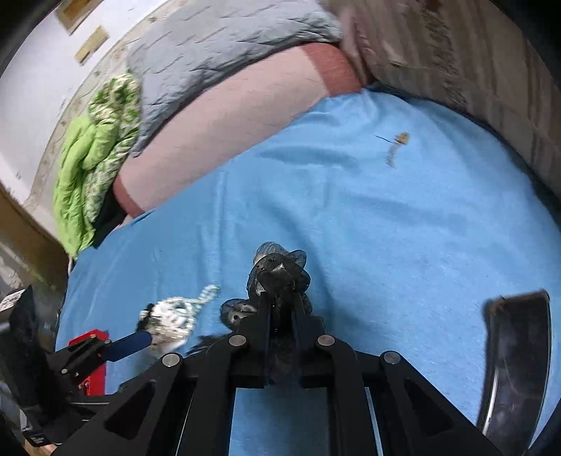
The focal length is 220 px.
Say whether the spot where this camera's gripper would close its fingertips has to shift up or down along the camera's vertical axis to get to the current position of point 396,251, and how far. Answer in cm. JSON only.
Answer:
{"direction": "up", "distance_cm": 2.8}

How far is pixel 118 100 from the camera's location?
367mm

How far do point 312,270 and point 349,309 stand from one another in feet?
0.183

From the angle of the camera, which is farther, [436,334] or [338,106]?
[338,106]

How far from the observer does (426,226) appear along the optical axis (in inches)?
6.86

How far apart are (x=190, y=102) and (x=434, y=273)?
0.588 meters

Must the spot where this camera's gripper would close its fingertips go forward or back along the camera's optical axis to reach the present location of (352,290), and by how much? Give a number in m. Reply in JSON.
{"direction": "forward", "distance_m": 0.050}

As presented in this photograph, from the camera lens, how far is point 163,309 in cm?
24.3

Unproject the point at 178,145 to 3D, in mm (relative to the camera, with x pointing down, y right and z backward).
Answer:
(-244, -248, -466)

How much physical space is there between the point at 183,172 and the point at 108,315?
0.408 meters

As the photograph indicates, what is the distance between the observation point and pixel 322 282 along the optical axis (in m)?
0.198

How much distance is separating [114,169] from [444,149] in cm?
78.5

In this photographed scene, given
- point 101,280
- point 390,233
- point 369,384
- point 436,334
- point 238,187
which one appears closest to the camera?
point 369,384

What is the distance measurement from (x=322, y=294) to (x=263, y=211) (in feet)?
0.501

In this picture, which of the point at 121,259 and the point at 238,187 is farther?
the point at 121,259

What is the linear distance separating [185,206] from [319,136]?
313 mm

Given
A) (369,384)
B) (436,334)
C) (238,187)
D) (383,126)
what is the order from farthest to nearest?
(238,187)
(383,126)
(436,334)
(369,384)

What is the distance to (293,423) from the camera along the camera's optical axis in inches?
5.16

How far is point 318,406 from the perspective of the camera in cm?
13.4

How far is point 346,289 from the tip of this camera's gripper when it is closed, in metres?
0.081

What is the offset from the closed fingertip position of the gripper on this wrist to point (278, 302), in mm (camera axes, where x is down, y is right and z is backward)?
(-3, 0, 12)

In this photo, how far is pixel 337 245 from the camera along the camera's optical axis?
212 millimetres

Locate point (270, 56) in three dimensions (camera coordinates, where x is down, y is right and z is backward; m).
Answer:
(-0.445, -0.015, -0.374)

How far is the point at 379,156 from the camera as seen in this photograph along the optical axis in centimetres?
25.4

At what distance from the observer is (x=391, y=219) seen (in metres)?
0.199

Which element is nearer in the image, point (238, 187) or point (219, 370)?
point (219, 370)

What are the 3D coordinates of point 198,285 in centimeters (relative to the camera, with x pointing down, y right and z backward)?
(5.9, -10.7, -27.8)
